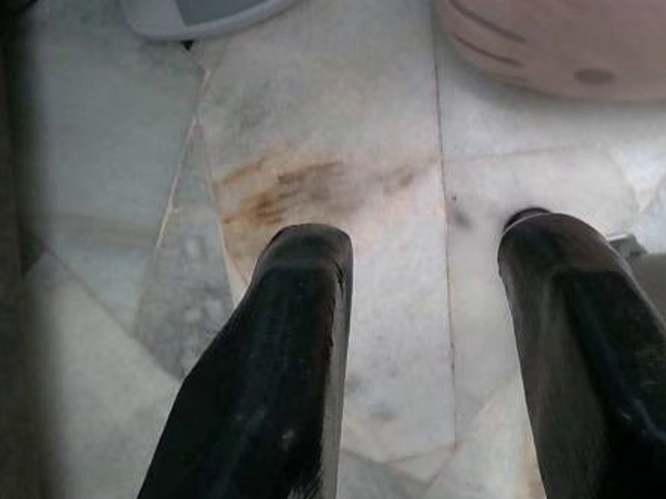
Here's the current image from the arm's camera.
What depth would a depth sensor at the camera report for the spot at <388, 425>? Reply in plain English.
In this image, the depth of the spot at <388, 425> is roughly 0.665 meters.
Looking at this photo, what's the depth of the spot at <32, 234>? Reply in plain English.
The depth of the spot at <32, 234> is 0.743 meters.
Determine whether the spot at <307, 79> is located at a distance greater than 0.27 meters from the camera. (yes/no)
yes
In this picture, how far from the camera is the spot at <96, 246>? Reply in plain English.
From the lens, the spot at <96, 246> is about 0.728 meters away.
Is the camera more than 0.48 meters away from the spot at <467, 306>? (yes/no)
yes
